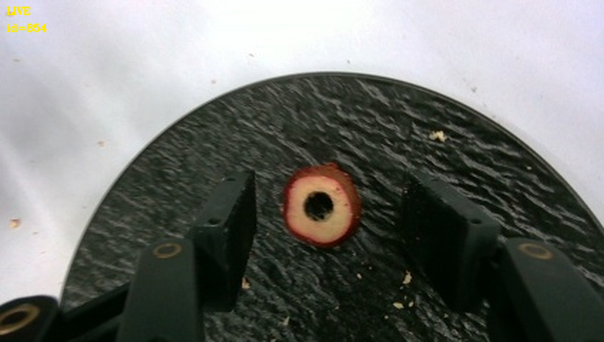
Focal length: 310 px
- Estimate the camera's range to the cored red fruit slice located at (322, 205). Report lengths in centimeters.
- 11.3 centimetres
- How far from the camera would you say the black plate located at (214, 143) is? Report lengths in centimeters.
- 13.3 centimetres
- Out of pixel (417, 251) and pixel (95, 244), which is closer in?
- pixel (417, 251)
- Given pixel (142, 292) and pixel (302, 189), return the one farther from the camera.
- pixel (302, 189)
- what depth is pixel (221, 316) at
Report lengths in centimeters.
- 12.8 centimetres
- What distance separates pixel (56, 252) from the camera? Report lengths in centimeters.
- 15.7 centimetres
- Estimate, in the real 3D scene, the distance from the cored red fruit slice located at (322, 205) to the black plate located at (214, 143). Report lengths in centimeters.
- 5.5 centimetres
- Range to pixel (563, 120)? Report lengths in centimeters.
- 12.9 centimetres
